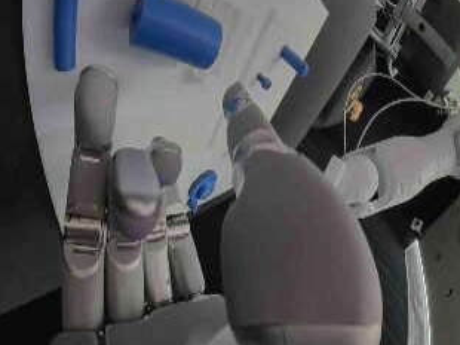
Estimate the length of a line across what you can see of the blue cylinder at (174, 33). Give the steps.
Physical size ≈ 2.8 cm
Edges: (167, 53), (185, 5)
Size in pixels = sqrt((185 - 167)^2 + (53 - 5)^2) = 51 px
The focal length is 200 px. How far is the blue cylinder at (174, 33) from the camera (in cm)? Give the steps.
Distance = focal length * physical size / size in pixels = 200 * 2.8 / 51 = 11.0 cm
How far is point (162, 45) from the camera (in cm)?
10.9
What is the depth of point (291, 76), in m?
0.320
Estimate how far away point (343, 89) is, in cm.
122.6
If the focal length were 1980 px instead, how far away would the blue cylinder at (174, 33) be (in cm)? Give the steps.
Distance = focal length * physical size / size in pixels = 1980 * 2.8 / 51 = 108.7 cm
